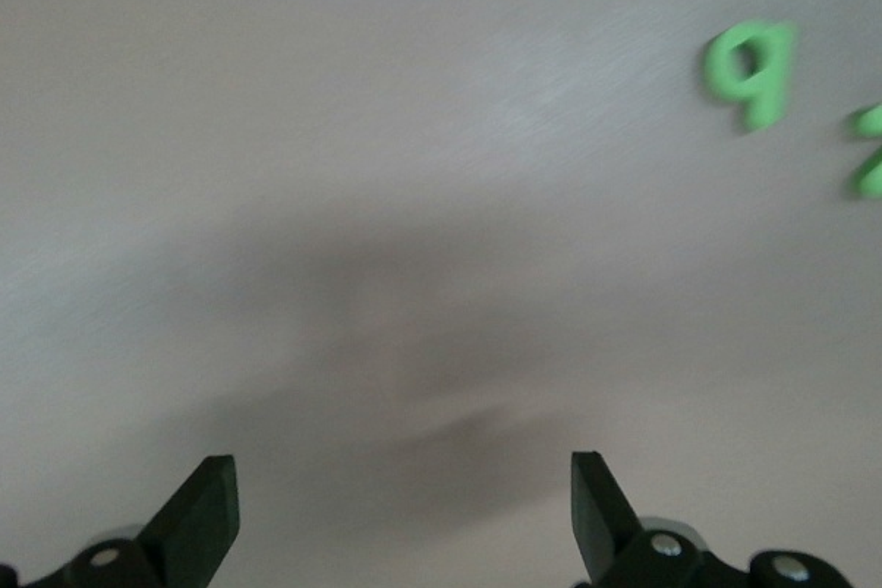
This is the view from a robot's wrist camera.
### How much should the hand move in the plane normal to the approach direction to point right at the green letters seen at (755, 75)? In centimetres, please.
11.6cm to the right, then 11.7cm up

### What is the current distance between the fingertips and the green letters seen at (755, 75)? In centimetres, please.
16.9cm

